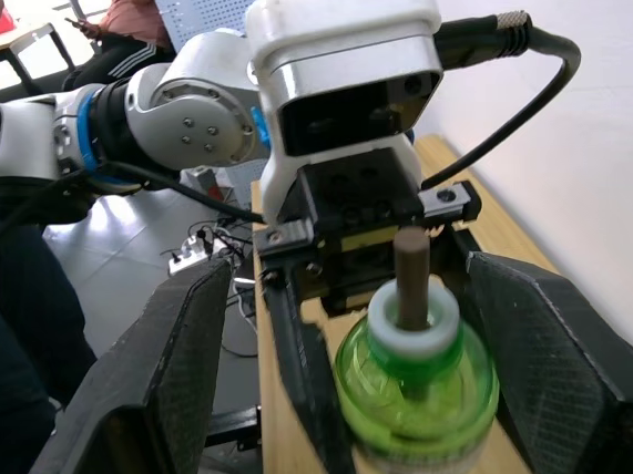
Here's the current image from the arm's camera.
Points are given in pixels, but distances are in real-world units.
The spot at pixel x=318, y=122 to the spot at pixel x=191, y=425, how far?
Just about 0.081 metres.

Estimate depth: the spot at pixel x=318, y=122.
Approximately 0.119 metres.

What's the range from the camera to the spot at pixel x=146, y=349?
Roughly 0.067 metres.

